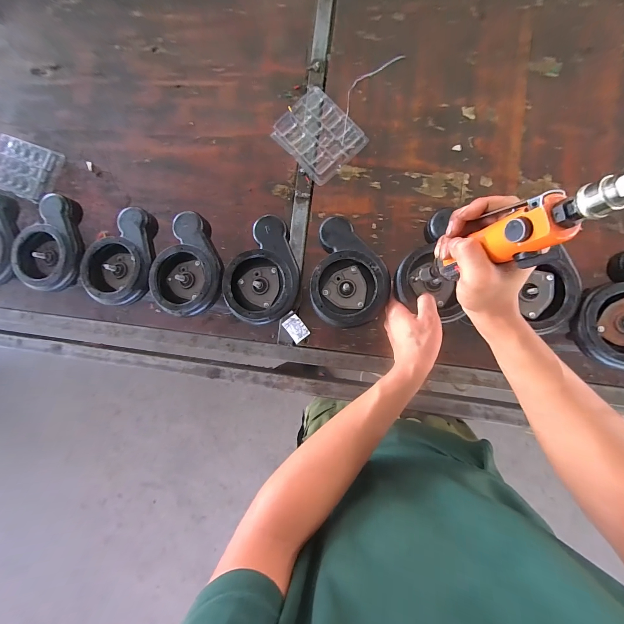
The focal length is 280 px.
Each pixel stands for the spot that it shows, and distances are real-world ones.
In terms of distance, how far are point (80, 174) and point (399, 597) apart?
1035mm

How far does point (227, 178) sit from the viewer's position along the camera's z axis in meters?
0.62

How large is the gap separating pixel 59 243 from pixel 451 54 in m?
0.87

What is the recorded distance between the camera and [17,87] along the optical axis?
772mm

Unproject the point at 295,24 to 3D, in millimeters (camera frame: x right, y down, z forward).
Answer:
(-38, -661, 638)

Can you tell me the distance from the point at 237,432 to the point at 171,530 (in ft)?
2.13

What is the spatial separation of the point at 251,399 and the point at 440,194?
1271 millimetres

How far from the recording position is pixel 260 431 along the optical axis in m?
1.48

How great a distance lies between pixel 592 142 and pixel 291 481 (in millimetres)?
846

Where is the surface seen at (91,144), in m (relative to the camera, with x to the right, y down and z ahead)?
(-0.556, -0.422, 0.699)

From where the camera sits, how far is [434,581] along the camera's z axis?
22.1 cm

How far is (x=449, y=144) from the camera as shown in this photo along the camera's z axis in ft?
1.96

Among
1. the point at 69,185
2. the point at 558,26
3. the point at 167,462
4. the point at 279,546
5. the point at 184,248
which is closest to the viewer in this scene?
the point at 279,546

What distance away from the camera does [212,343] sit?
621 mm

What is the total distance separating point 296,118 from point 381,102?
189 mm

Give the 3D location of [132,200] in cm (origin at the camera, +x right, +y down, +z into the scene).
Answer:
(-44.1, -27.5, 68.2)

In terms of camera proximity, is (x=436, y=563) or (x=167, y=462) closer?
(x=436, y=563)

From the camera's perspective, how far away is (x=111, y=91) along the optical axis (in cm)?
74.2

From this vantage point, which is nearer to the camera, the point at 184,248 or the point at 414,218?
the point at 184,248

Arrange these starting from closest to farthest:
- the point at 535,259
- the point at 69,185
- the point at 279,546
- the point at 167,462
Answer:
the point at 535,259, the point at 279,546, the point at 69,185, the point at 167,462

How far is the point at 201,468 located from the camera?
147.4 centimetres

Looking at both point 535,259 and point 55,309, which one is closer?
point 535,259

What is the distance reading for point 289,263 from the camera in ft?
1.40
